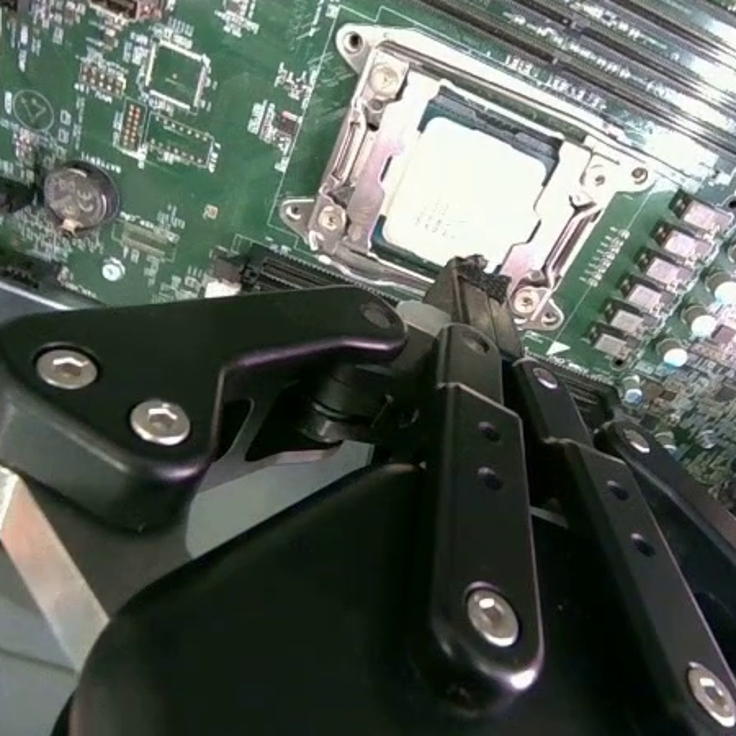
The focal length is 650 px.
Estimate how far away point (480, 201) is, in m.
0.197
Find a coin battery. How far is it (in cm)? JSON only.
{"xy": [79, 195], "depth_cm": 20.5}
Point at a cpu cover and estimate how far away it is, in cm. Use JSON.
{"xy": [342, 170], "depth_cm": 19.6}
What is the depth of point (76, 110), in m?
0.197
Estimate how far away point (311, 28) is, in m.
0.181
